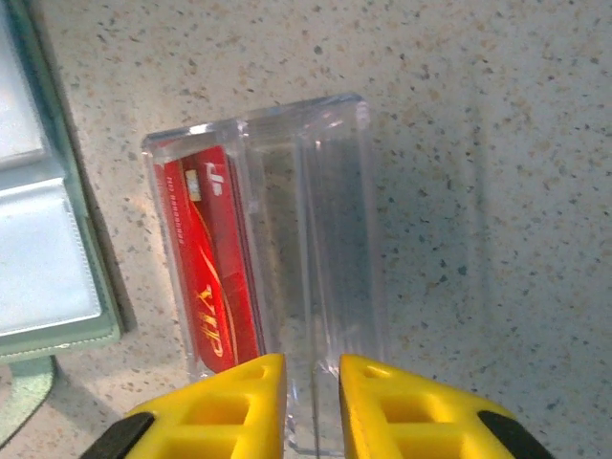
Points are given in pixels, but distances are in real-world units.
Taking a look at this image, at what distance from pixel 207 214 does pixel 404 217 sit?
0.081m

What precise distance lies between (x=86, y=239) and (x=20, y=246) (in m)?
0.028

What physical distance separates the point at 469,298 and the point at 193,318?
0.119m

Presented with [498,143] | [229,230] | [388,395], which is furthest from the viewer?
[498,143]

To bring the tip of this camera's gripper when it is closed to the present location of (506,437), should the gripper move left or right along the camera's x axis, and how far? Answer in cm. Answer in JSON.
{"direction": "right", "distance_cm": 2.8}

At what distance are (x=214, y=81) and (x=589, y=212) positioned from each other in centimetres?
16.5

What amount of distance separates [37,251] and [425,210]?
168 millimetres

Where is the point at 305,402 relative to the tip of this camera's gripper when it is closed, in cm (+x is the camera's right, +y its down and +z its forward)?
(-0.2, 4.5, 8.2)

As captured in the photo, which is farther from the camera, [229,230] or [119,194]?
[119,194]

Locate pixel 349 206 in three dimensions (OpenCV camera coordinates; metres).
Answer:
(0.018, -0.012, 0.159)

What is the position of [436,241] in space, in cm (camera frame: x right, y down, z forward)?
(5.5, 0.3, 16.0)

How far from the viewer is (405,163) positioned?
155mm

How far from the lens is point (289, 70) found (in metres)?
0.151

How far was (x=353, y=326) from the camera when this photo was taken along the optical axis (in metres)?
0.168

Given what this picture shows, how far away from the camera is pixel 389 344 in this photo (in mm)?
168

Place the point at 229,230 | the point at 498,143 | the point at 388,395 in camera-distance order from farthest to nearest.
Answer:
the point at 498,143, the point at 229,230, the point at 388,395

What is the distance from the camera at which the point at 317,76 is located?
15.1cm

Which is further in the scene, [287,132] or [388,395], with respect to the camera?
[287,132]

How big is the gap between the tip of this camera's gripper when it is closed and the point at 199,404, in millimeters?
32

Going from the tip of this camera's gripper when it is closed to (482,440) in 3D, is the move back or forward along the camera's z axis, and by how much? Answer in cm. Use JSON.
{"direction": "back", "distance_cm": 3.9}

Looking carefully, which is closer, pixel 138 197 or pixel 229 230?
pixel 229 230

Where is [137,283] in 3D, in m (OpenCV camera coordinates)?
(-0.077, 0.023, 0.169)

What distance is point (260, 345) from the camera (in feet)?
0.393

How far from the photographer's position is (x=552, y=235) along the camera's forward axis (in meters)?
0.157

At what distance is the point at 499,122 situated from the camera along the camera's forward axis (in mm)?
151

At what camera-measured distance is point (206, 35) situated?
150 millimetres

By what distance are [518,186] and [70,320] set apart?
0.663 feet
